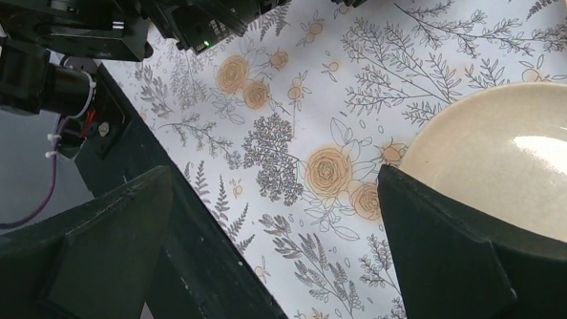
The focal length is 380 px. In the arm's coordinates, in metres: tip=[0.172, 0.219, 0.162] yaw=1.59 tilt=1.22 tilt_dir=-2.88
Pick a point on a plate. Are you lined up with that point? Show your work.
Plate: pixel (501, 152)
Spot straight below the gripper: (390, 200)
Gap right in the picture ≈ 0.074 m
Gap up in the picture ≈ 0.026 m
Picture right, in the arm's axes = (cos(yaw), sin(yaw)) = (cos(1.59), sin(1.59)) = (-0.019, 1.000)
Picture up, in the arm's axes = (-sin(yaw), cos(yaw)) = (-1.000, -0.019)
Move = gap right · picture right + gap up · picture up = 0.074 · (-0.019, 1.000) + 0.026 · (-1.000, -0.019) = (-0.027, 0.074) m
New position = tip + move = (0.172, 0.219) + (-0.027, 0.074) = (0.145, 0.293) m
Distance to move = √((-0.027)² + 0.074²) = 0.079 m
Lined up (within 0.02 m)? 0.079 ≥ 0.02, so no
